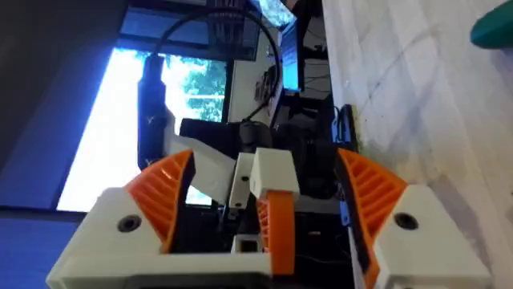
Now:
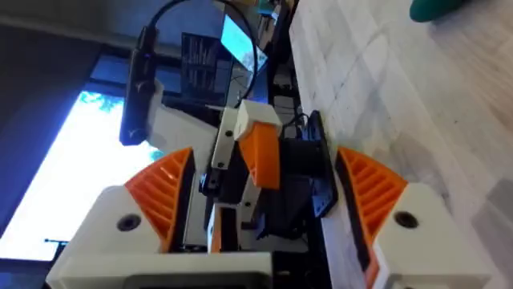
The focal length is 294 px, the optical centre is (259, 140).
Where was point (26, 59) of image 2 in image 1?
[59, 16]
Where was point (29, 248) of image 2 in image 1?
[85, 198]
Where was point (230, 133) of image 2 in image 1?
[246, 179]
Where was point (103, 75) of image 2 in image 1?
[133, 29]
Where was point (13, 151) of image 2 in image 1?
[59, 110]
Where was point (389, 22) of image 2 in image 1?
[441, 24]
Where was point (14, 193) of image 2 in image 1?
[65, 149]
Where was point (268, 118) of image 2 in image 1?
[283, 180]
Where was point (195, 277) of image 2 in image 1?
on the gripper
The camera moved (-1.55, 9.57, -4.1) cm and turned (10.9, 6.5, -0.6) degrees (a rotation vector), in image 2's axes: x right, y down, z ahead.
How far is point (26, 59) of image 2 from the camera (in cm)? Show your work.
In image 1: (59, 16)
Lens distortion: small
Without the rotation = (59, 16) rotated by (-10.9, -6.5, 0.6) degrees = (22, 68)
Disparity in y = 68 − 59 = 9 px, too small to triangulate
Depth by eye ≈ 297.8 cm
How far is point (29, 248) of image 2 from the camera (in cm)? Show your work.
In image 1: (85, 198)
Lens distortion: small
Without the rotation = (85, 198) rotated by (-10.9, -6.5, 0.6) degrees = (23, 264)
Disparity in y = 264 − 248 = 16 px
Pixels from centre = 264 − 140 = 124 px
Depth = (focal length × move down − pixels from centre × move ahead) / disparity = (294 × 9.57 − 124 × (-4.1)) / 16 = (2813.58 − (-508.4)) / 16 = 3321.98 / 16 = 207.6 cm
